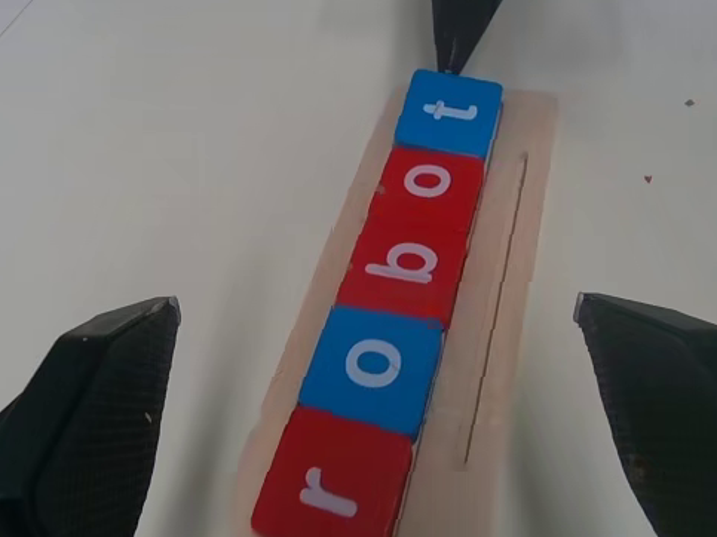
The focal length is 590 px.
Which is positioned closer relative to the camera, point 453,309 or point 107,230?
point 453,309

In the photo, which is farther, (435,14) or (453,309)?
(435,14)

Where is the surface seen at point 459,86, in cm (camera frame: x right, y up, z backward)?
(3.4, 6.1, -19.8)

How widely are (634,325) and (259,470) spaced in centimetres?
9.8

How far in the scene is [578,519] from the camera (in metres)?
0.134

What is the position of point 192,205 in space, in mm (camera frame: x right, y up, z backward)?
(-57, 22, -199)

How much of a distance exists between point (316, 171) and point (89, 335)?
5.31 inches

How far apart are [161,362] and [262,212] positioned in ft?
0.348

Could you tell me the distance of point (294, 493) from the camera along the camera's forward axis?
0.128 meters

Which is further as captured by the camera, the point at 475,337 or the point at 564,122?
the point at 564,122

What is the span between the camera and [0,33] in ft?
0.908

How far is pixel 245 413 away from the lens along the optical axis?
15.5 centimetres

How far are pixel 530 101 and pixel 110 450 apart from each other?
185 millimetres

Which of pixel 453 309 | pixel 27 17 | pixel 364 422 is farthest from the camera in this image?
pixel 27 17

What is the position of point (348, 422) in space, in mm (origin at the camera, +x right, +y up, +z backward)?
(-3, -35, -136)

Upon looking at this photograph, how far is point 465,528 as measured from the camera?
135 millimetres

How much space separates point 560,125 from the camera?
20.3 centimetres

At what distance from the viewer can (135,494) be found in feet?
0.266

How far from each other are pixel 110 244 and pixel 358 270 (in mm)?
90

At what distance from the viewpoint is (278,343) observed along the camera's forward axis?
0.166 metres

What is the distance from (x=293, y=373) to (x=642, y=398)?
95mm

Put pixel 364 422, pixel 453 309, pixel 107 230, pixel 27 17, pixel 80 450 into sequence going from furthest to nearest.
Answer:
pixel 27 17, pixel 107 230, pixel 453 309, pixel 364 422, pixel 80 450

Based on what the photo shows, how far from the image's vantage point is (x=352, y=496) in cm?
12.6
